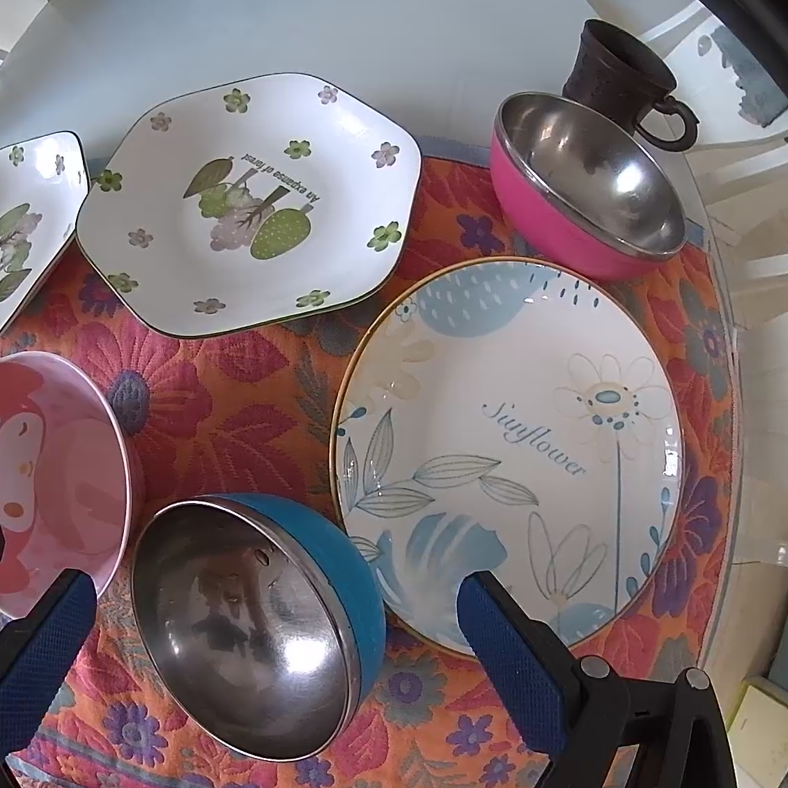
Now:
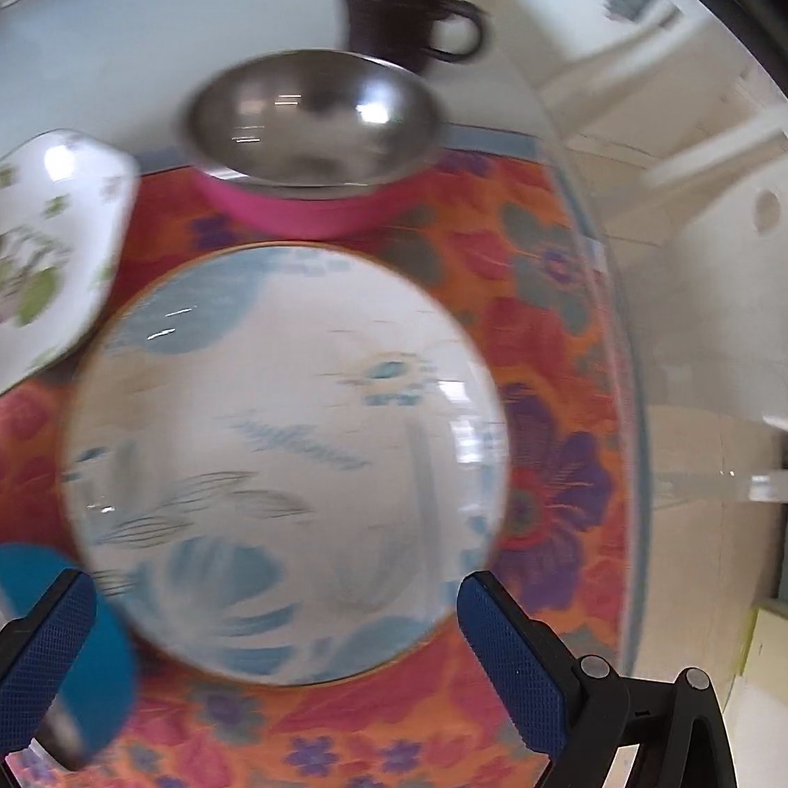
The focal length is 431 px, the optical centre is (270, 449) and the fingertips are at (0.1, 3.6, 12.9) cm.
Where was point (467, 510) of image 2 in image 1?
[650, 523]
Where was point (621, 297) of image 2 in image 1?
[742, 377]
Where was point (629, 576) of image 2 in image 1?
[716, 600]
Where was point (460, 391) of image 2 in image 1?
[658, 427]
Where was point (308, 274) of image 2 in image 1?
[564, 300]
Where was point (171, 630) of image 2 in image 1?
[405, 602]
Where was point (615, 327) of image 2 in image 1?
[738, 400]
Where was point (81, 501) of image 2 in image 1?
[343, 460]
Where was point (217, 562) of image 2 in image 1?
[455, 540]
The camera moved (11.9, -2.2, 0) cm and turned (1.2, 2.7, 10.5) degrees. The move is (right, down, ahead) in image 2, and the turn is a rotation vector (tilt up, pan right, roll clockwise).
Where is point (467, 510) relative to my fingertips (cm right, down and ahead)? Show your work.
In image 1: (650, 523)
Lens distortion: too large to triangulate
Estimated depth ≈ 18.6 cm
Right of the camera ≈ 9.2 cm
Down from the camera ≈ 2.9 cm
From the fingertips = (right, down, depth) − fingertips = (9.2, 2.9, 18.6) − (0.1, 3.6, 12.9) = (9.1, -0.7, 5.7) cm
Would the fingertips close on that exact spot? no
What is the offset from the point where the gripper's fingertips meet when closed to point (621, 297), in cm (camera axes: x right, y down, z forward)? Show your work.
In image 1: (742, 377)
Lens distortion: too large to triangulate
Estimated depth ≈ 18.1 cm
Right of the camera ≈ 20.9 cm
Down from the camera ≈ -9.0 cm
From the fingertips = (right, down, depth) − fingertips = (20.9, -9.0, 18.1) − (0.1, 3.6, 12.9) = (20.8, -12.6, 5.2) cm
Would the fingertips close on that exact spot? no
